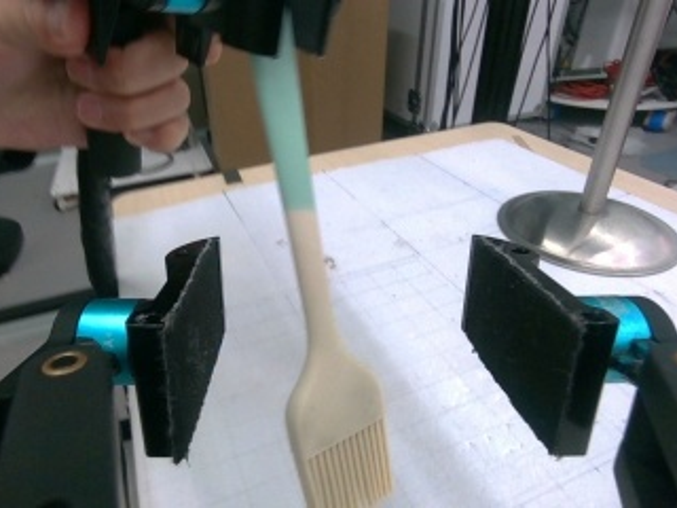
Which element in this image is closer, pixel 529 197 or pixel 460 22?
pixel 529 197

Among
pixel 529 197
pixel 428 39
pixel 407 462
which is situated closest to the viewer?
pixel 407 462

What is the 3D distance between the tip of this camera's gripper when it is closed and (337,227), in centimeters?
33.5

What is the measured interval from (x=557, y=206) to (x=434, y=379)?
0.26 meters

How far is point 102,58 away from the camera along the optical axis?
15.0 cm

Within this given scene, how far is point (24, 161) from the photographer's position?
24.5 centimetres

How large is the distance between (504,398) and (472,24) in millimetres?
1325

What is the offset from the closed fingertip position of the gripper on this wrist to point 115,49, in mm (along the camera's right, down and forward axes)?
(-91, -91, 69)

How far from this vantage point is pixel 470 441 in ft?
0.84

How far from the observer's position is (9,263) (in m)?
0.34

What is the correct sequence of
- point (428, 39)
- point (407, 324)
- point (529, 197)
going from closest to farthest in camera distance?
point (407, 324), point (529, 197), point (428, 39)

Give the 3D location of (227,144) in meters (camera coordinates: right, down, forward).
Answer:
(-0.461, -0.451, 1.868)

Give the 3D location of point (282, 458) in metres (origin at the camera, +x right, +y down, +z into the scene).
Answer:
(-0.030, 0.109, 0.244)

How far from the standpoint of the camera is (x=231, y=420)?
10.36 inches

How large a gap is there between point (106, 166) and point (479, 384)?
0.805ft

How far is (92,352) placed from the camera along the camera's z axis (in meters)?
0.06

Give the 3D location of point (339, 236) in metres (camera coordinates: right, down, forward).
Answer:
(0.000, -0.017, 0.433)

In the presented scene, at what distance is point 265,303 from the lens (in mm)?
350

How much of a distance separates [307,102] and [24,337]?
4.396 feet

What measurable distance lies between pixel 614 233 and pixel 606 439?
219mm

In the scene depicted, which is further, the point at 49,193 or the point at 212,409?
the point at 49,193

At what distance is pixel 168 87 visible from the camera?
204 mm

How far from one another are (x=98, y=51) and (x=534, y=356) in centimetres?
16.0

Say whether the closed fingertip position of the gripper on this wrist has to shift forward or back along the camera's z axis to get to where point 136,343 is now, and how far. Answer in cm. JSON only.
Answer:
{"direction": "back", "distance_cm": 4.8}

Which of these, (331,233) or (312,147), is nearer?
(331,233)

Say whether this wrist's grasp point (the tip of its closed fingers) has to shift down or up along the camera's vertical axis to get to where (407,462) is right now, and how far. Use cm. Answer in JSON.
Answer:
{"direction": "down", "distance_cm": 10.2}

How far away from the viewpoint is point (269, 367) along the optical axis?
0.30 meters
